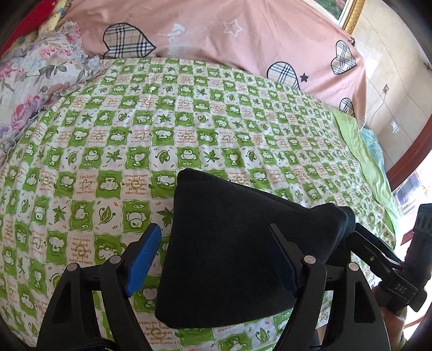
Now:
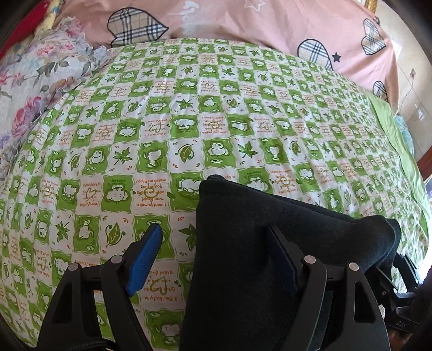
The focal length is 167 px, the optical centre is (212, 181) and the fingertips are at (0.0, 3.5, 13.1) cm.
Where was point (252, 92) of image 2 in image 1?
[220, 110]
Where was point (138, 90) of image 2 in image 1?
[126, 103]
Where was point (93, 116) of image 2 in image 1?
[88, 121]
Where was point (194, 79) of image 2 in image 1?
[173, 97]
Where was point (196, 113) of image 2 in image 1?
[173, 126]
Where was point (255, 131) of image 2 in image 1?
[219, 142]
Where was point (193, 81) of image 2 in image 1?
[172, 99]
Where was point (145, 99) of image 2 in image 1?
[133, 111]
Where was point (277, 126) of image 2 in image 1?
[238, 139]
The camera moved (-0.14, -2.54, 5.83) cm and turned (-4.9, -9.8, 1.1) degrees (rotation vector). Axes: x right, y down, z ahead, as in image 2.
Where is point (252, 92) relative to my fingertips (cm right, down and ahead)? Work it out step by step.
Same point in image 1: (220, 110)
Lens distortion: too large to triangulate
Depth ≈ 27.8 cm
Right of the camera ≈ 7.6 cm
Down from the camera ≈ -16.9 cm
From the fingertips = (right, down, depth) − fingertips = (7.6, -16.9, 27.8) − (0.0, 3.5, 13.1) = (7.6, -20.4, 14.7) cm
Between the fingers? no
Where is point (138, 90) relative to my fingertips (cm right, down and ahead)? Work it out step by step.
Same point in image 1: (126, 103)
Lens distortion: too large to triangulate
Depth ≈ 23.7 cm
Right of the camera ≈ -12.8 cm
Down from the camera ≈ -15.7 cm
From the fingertips = (right, down, depth) − fingertips = (-12.8, -15.7, 23.7) − (0.0, 3.5, 13.1) = (-12.8, -19.2, 10.6) cm
Between the fingers? no
